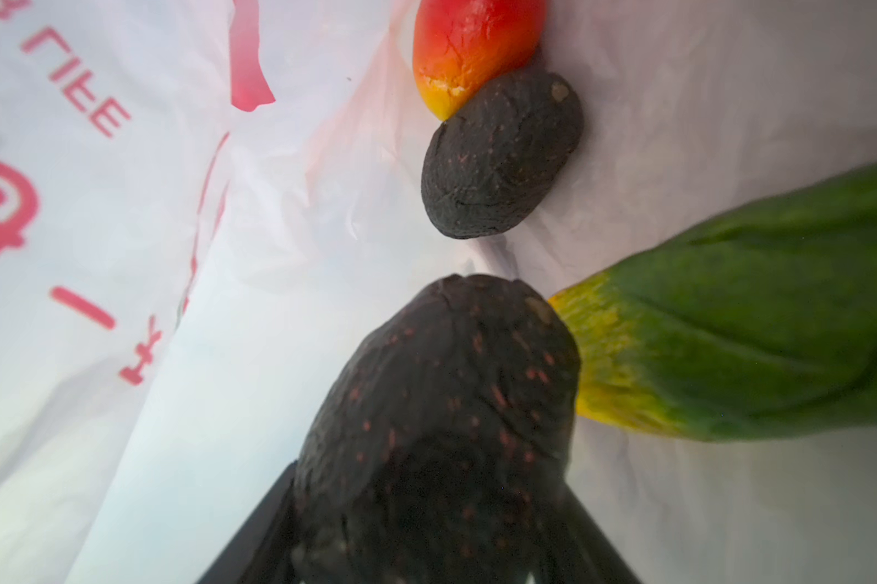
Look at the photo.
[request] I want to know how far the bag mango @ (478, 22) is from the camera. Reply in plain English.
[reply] The range from the camera to the bag mango @ (478, 22) is 13.5 centimetres.
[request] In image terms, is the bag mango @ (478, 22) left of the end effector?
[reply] no
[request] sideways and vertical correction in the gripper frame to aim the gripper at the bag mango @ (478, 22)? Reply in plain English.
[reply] The in-plane displacement from the gripper axis to the bag mango @ (478, 22) amounts to 2.5 centimetres right and 10.3 centimetres up.
